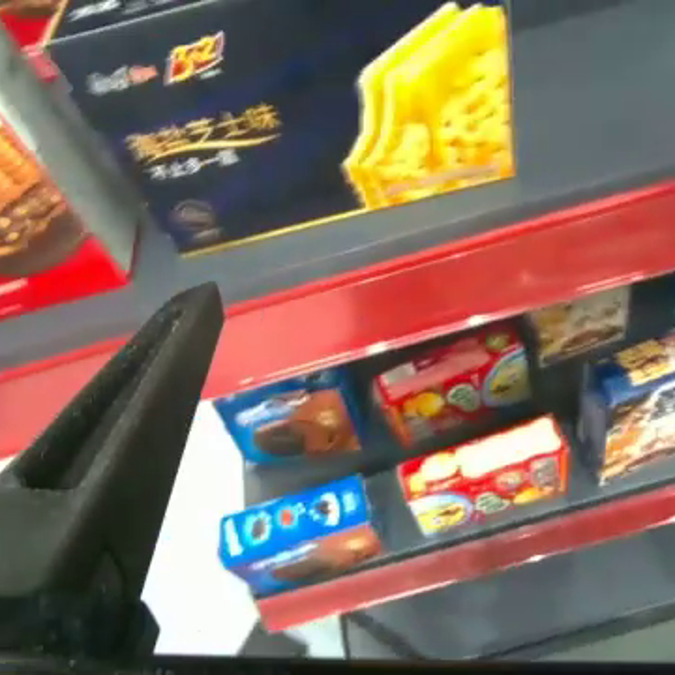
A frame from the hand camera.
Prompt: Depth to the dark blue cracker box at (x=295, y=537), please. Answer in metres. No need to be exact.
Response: Roughly 0.53 m.

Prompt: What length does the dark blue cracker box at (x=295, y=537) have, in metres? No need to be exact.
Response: Roughly 0.13 m.

